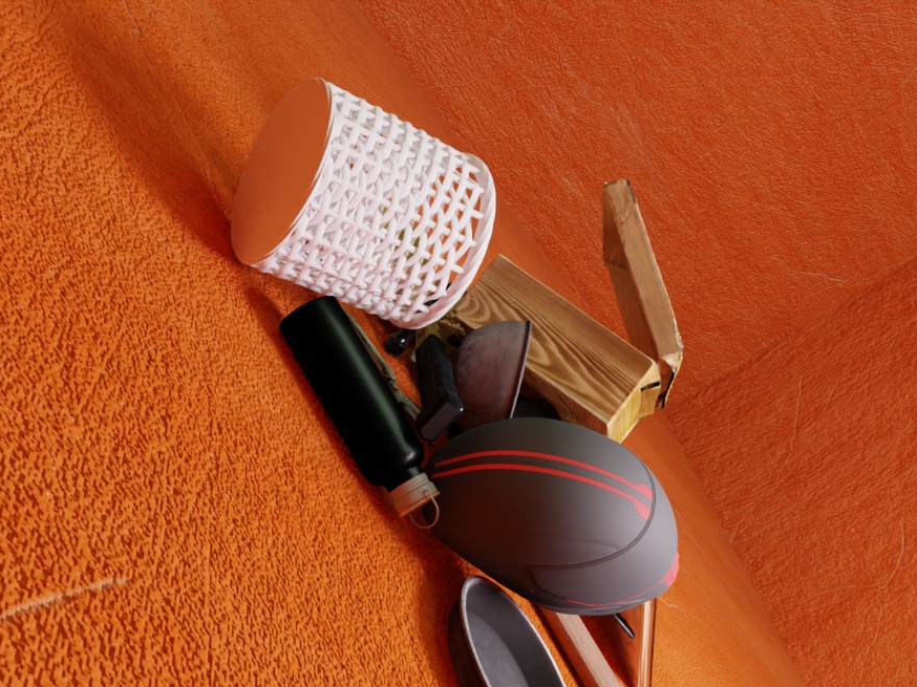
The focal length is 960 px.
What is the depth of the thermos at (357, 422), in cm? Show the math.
Edges: (305, 303), (433, 526)
Physical size across the line of sight ≈ 23.7 cm
Size in the image = √((433 − 305)² + (526 − 303)²) = 257 px
Distance from the camera = focal length × physical size ÷ size in the image = 960 × 23.7 ÷ 257 = 88.5 cm
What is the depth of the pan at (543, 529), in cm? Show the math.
Edges: (435, 525), (661, 525)
Physical size across the line of sight ≈ 26.0 cm
Size in the image = 661 − 435 = 226 px
Distance from the camera = focal length × physical size ÷ size in the image = 960 × 26.0 ÷ 226 = 110.4 cm
